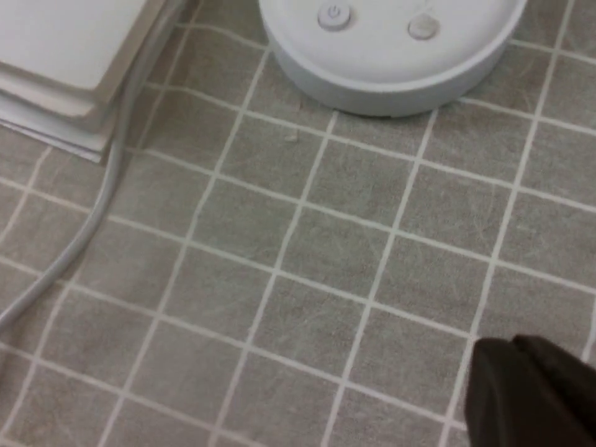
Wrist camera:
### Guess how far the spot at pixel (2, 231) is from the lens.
Roughly 29.7 centimeters from the viewpoint.

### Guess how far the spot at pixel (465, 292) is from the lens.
Roughly 26.4 centimeters from the viewpoint.

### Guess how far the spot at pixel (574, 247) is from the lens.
Roughly 26.4 centimeters from the viewpoint.

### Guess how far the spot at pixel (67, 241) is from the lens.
Roughly 29.2 centimeters from the viewpoint.

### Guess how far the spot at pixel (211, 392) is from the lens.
Roughly 26.2 centimeters from the viewpoint.

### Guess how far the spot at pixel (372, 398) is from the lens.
Roughly 25.4 centimeters from the viewpoint.

